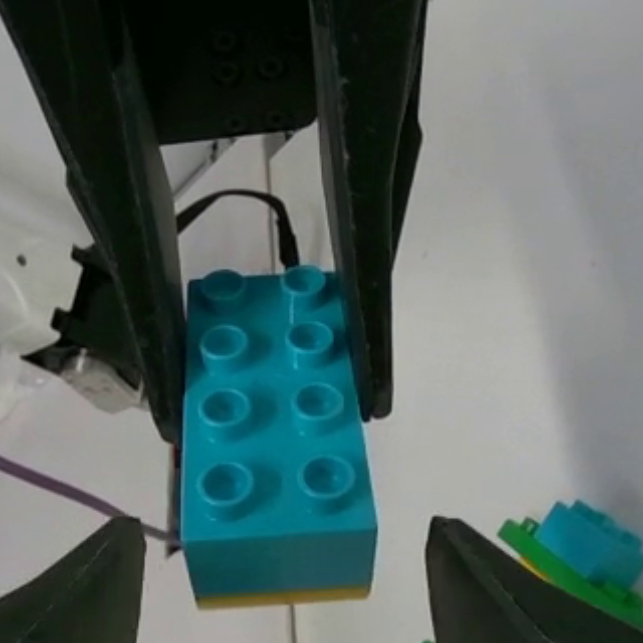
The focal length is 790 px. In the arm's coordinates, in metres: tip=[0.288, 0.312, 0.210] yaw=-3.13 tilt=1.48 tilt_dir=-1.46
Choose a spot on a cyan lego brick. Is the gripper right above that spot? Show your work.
Cyan lego brick: pixel (272, 429)
Where the gripper would land: (285, 536)
Offset right in the picture ≈ 0.013 m
Offset up in the picture ≈ 0.011 m
Picture right, in the arm's axes = (cos(yaw), sin(yaw)) = (cos(-3.13), sin(-3.13)) = (-1.000, -0.012)
Picture up, in the arm's axes = (-sin(yaw), cos(yaw)) = (0.012, -1.000)
Move = offset right * picture right + offset up * picture up = 0.013 * (-1.000, -0.012) + 0.011 * (0.012, -1.000) = (-0.013, -0.011) m
Target = tip + move = (0.288, 0.312) + (-0.013, -0.011) = (0.275, 0.301) m
Length of the move = sqrt((-0.013)^2 + (-0.011)^2) = 0.017 m
Lined up (within 0.02 m)? 0.017 < 0.02, so yes
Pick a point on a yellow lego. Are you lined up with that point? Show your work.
Yellow lego: pixel (286, 595)
Where the gripper would land: (285, 536)
Offset right in the picture ≈ 0.002 m
Offset up in the picture ≈ -0.013 m
Picture right, in the arm's axes = (cos(yaw), sin(yaw)) = (cos(-3.13), sin(-3.13)) = (-1.000, -0.012)
Picture up, in the arm's axes = (-sin(yaw), cos(yaw)) = (0.012, -1.000)
Move = offset right * picture right + offset up * picture up = 0.002 * (-1.000, -0.012) + (-0.013) * (0.012, -1.000) = (-0.002, 0.013) m
Target = tip + move = (0.288, 0.312) + (-0.002, 0.013) = (0.286, 0.325) m
Length of the move = sqrt((-0.002)^2 + 0.013^2) = 0.013 m
Lined up (within 0.02 m)? 0.013 < 0.02, so yes
